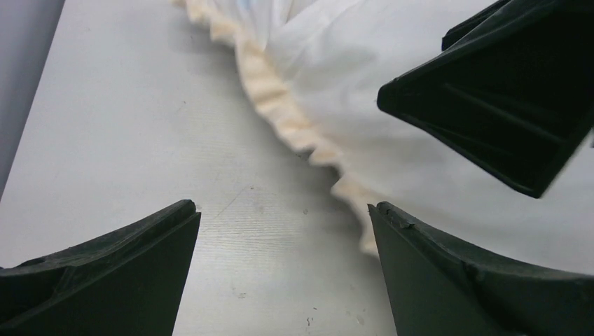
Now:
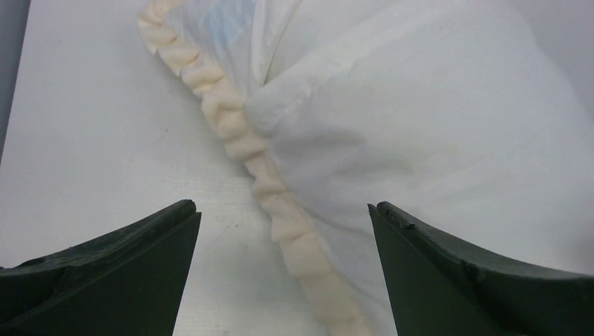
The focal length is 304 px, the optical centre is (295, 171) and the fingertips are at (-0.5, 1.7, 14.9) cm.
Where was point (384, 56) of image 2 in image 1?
out of view
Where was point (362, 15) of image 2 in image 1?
out of view
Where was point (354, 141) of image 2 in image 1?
[372, 58]
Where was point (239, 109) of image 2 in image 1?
[262, 53]
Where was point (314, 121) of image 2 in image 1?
[334, 45]
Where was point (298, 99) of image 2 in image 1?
[319, 29]
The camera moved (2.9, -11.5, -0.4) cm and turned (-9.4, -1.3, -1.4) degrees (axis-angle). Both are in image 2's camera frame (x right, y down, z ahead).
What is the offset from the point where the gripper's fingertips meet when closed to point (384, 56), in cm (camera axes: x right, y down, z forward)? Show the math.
Same point in image 1: out of view, so can't triangulate
Depth ≈ 24.8 cm
Right of the camera ≈ 7.4 cm
Down from the camera ≈ -9.5 cm
From the fingertips = (right, down, depth) − fingertips = (7.4, -9.5, 24.8) − (-0.5, 1.7, 14.9) = (7.9, -11.2, 9.9) cm
Would closing now pinch that exact spot? no
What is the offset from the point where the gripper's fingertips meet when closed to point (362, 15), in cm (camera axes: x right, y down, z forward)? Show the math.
Same point in image 1: out of view, so can't triangulate
Depth ≈ 26.4 cm
Right of the camera ≈ 5.9 cm
Down from the camera ≈ -13.8 cm
From the fingertips = (right, down, depth) − fingertips = (5.9, -13.8, 26.4) − (-0.5, 1.7, 14.9) = (6.4, -15.5, 11.5) cm
Would closing now pinch that exact spot? no
